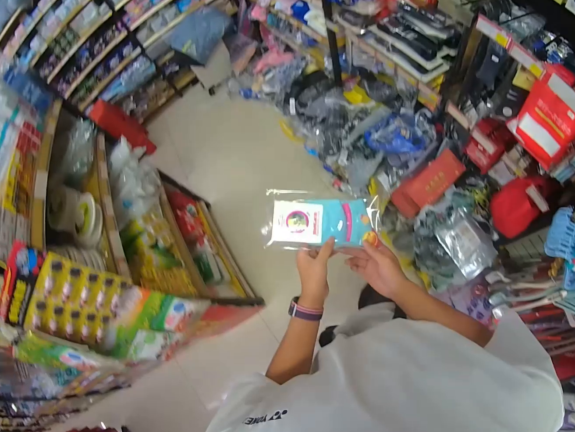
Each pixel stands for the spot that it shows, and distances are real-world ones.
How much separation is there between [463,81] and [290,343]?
944 millimetres

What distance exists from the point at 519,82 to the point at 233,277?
153.8 centimetres

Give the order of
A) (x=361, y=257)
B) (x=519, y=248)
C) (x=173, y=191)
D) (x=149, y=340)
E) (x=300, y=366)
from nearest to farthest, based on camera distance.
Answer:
(x=300, y=366) → (x=361, y=257) → (x=149, y=340) → (x=519, y=248) → (x=173, y=191)

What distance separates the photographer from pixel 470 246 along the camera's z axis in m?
0.903

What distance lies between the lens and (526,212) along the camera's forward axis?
2.043 ft

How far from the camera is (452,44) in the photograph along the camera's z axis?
653 mm

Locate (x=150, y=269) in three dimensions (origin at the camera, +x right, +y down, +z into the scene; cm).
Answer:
(-49.0, 18.8, 85.2)

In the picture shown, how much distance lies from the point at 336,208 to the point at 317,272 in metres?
0.126

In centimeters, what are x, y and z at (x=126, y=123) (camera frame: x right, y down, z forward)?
(-155.4, -82.9, 210.7)

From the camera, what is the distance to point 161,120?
228.0 cm

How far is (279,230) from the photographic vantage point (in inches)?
19.65

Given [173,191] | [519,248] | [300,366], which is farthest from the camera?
[173,191]

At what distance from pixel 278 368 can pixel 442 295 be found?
1079 millimetres

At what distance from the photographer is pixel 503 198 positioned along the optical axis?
66.8cm

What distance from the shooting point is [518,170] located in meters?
0.582

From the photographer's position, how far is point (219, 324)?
4.080 ft

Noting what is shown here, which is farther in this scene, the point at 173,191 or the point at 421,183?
the point at 173,191

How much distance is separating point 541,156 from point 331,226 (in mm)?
597

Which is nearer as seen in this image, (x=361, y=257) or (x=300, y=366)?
(x=300, y=366)

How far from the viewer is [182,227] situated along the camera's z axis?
4.763 ft

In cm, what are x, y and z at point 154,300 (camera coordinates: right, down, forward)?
(-38.2, 23.6, 66.8)

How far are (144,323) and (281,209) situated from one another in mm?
548
